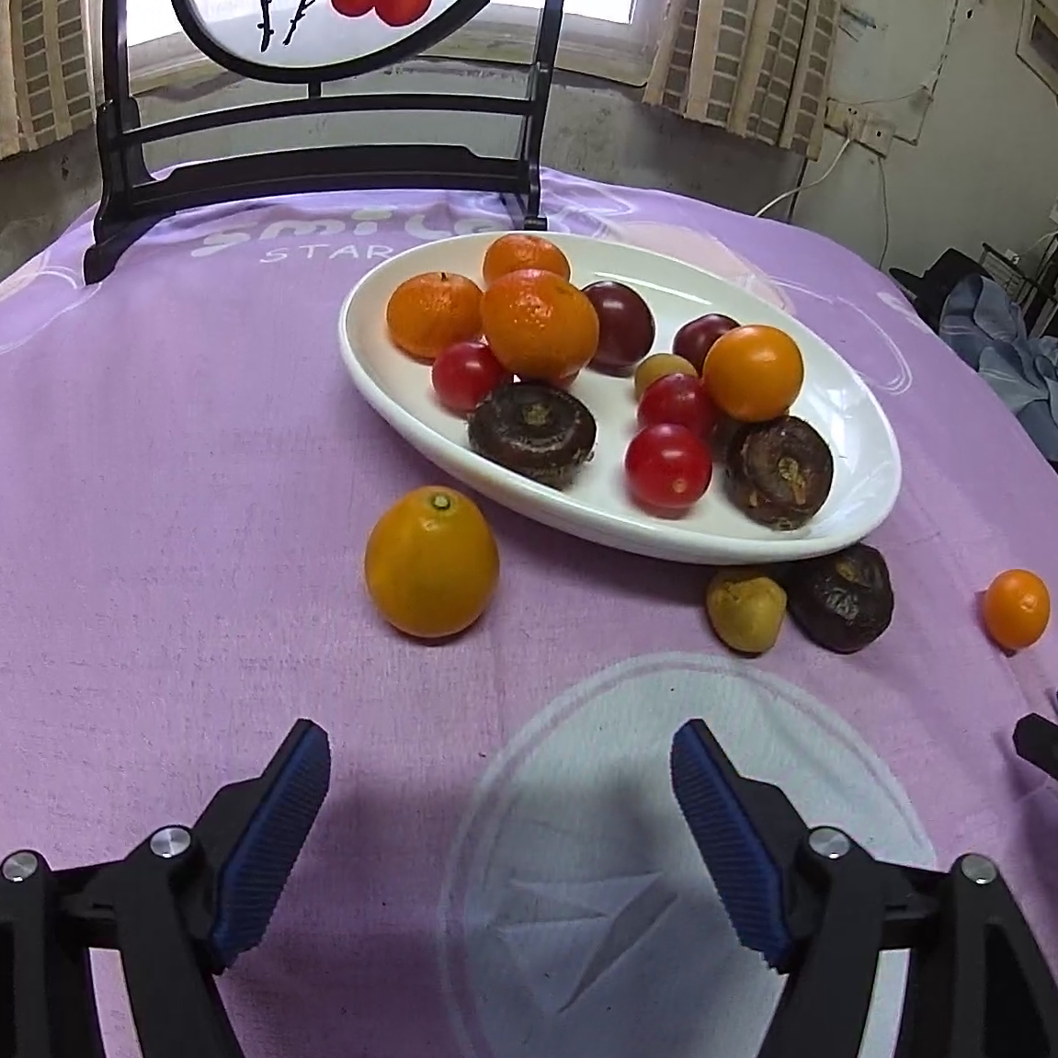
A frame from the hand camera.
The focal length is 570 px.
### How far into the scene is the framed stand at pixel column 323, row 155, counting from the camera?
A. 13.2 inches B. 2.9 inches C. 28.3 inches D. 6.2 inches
A. 13.2 inches

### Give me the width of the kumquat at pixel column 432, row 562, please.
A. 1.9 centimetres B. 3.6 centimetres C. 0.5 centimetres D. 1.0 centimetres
B. 3.6 centimetres

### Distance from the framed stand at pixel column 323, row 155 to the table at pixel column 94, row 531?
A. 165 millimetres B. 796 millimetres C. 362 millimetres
C. 362 millimetres

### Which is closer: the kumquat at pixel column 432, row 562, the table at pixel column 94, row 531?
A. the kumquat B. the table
A. the kumquat

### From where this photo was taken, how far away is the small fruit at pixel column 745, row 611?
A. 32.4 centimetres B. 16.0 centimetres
B. 16.0 centimetres

